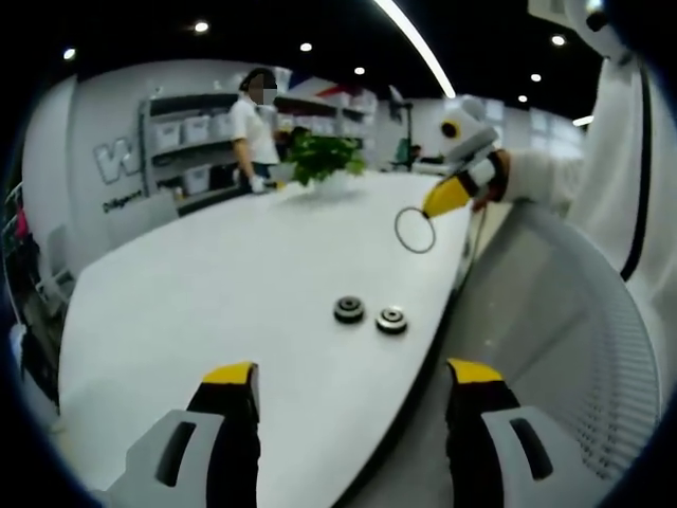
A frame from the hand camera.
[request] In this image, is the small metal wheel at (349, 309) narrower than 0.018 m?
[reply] no
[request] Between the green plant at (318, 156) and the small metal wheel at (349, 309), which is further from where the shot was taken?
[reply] green plant
